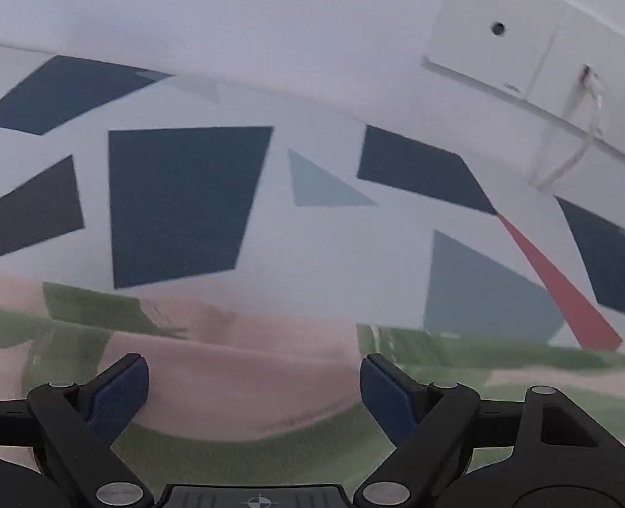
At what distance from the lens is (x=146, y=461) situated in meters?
0.140

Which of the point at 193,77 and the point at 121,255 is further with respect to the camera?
the point at 193,77

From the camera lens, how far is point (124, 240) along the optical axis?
0.688 ft

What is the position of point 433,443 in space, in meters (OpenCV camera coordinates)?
(0.022, 0.032, 0.071)

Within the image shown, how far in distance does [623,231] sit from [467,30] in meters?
0.246

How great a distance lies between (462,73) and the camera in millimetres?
312

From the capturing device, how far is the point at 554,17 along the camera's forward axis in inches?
10.51

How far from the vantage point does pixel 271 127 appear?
306mm

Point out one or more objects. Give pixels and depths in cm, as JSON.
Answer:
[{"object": "socket panel", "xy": [573, 73], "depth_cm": 29.3}]

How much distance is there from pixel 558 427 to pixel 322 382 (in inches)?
4.48

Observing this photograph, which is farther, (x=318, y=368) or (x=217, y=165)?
(x=217, y=165)

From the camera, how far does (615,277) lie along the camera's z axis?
0.309 m

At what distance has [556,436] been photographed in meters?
0.078

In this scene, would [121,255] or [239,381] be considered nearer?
[239,381]

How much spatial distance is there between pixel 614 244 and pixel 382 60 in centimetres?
25.9

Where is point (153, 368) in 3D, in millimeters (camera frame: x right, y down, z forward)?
(-61, 45, 164)

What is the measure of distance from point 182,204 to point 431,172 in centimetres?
18.2

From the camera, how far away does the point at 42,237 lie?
196 mm
